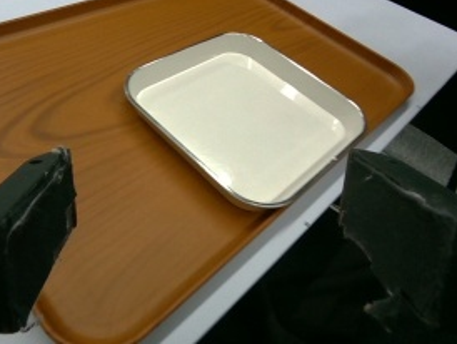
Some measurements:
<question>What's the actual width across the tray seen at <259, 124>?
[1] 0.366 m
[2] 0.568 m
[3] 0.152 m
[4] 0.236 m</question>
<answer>[3]</answer>
